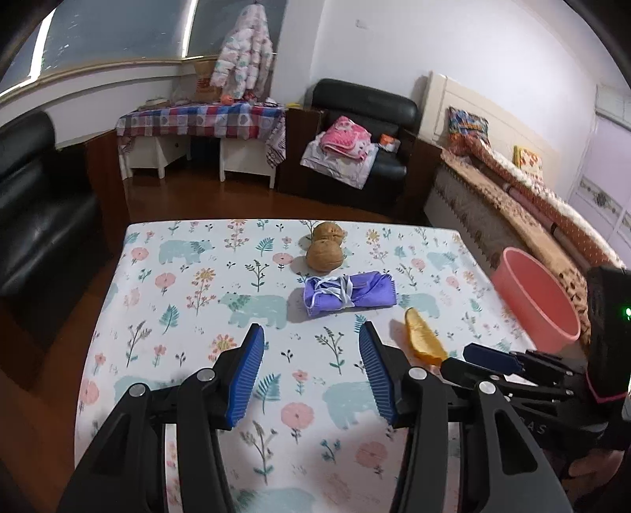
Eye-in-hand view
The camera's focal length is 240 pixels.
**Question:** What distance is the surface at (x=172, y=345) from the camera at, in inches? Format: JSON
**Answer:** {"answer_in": 6.6}

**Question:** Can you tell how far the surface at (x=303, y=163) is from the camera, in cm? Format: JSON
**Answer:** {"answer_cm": 126.4}

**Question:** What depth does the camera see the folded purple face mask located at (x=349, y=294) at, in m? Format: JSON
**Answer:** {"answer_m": 0.220}

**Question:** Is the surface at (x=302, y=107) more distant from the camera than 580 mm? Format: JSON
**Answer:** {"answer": true}

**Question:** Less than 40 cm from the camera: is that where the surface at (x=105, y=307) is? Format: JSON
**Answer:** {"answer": true}

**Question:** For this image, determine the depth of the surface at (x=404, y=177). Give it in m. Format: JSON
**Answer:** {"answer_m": 1.267}

